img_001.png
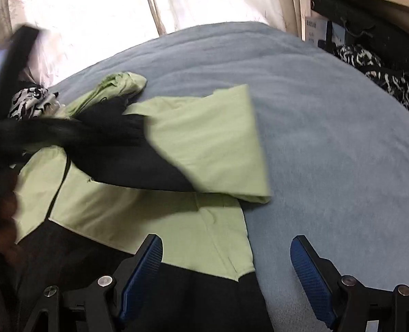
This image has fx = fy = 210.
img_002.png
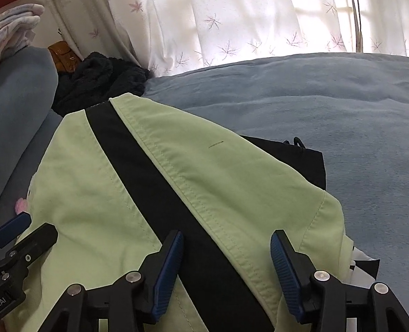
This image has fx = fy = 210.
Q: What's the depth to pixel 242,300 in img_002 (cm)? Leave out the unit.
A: 10.1
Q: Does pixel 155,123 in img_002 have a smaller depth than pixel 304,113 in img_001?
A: yes
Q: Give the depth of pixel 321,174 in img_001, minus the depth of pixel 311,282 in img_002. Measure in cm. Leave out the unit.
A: 14.3
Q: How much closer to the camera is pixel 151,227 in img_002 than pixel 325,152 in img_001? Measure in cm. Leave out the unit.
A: 9.9
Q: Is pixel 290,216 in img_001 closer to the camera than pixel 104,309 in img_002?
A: no
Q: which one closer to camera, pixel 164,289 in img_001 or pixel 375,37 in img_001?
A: pixel 164,289 in img_001
